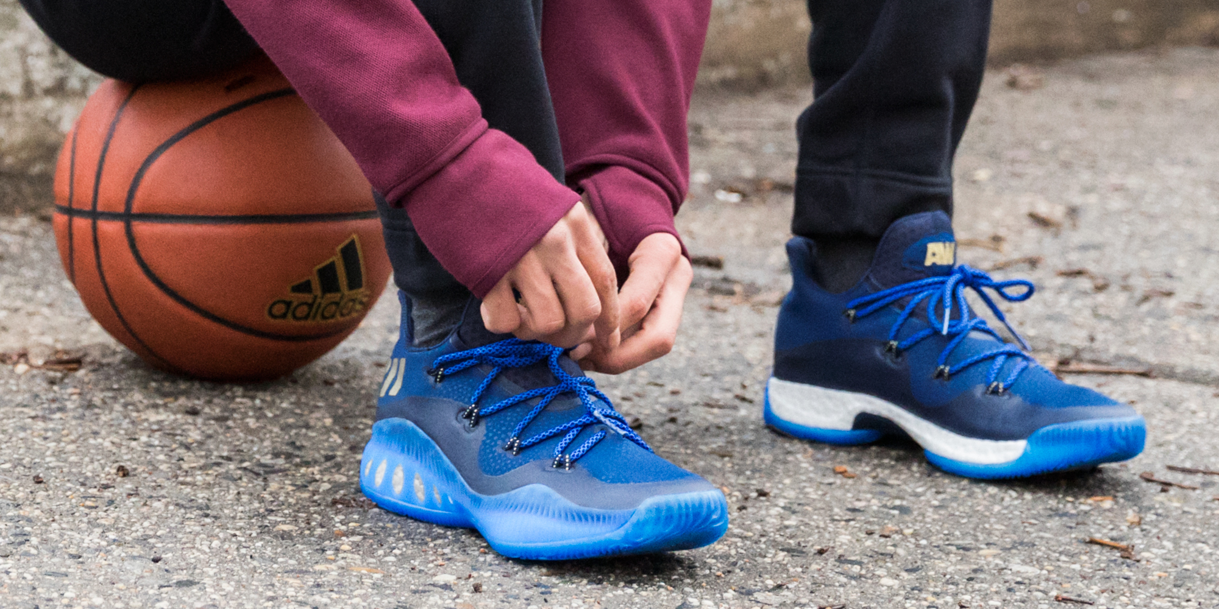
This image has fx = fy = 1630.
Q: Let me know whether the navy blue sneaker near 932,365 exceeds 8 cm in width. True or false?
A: true
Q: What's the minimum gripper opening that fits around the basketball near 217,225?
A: 25.8 cm
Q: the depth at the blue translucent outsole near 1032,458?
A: 111.7 cm
